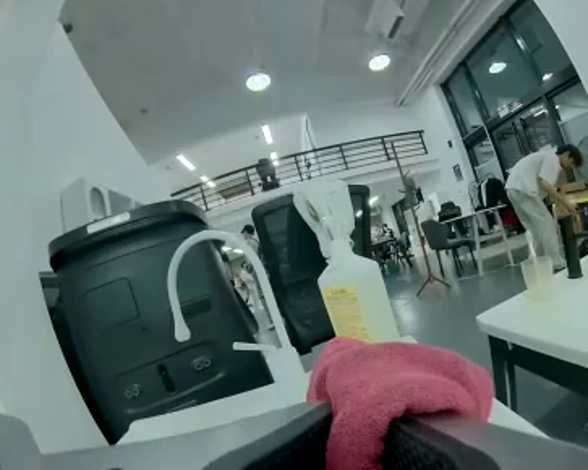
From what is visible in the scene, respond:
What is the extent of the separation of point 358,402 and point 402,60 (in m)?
7.337

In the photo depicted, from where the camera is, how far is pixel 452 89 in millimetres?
5227

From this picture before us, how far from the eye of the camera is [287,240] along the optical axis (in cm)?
95.0

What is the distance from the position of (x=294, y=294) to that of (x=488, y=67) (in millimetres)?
6517

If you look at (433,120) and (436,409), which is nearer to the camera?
(436,409)

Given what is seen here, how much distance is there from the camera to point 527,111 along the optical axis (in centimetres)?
337.8

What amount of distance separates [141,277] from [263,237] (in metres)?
0.426

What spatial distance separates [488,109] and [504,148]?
100.9 cm

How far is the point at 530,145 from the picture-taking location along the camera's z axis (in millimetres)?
3515

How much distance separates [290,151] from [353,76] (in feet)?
8.001

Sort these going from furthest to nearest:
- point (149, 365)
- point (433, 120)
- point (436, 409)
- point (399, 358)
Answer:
point (433, 120), point (149, 365), point (399, 358), point (436, 409)

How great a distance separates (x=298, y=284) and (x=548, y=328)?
843 millimetres

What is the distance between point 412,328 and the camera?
1818mm

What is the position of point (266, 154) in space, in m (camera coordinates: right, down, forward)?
(-0.727, -2.032, 6.336)

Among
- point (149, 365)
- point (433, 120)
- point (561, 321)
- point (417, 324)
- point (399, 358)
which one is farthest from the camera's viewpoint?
point (433, 120)

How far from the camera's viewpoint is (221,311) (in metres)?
0.738

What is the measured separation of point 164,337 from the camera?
2.147ft

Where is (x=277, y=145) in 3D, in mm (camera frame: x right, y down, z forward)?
(-452, -2280, 6295)

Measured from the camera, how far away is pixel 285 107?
5.970m

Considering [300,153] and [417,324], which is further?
[300,153]

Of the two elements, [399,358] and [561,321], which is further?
[561,321]

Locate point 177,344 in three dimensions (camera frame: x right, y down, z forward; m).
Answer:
(-0.351, 0.300, 0.659)

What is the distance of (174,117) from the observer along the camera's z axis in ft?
17.213
